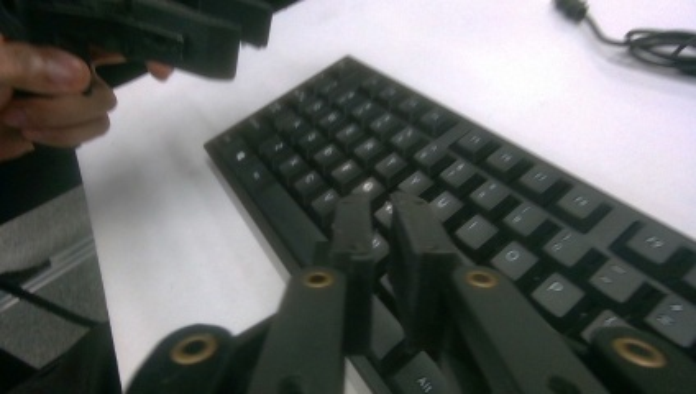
Say the depth of the surface at column 657, row 204. No need to be exact. -> 166 mm
What's the z-distance of the surface at column 312, row 173 from the camera? No need to be exact. -> 196 mm
From where this photo was taken, how far away is the surface at column 270, row 238? No need to be exact. -> 181 mm
Which one is closer up, the surface at column 583, row 210 or the surface at column 554, row 137? -> the surface at column 583, row 210
Which sits further from the lens, the surface at column 334, row 81 or the surface at column 417, row 33? -> the surface at column 417, row 33
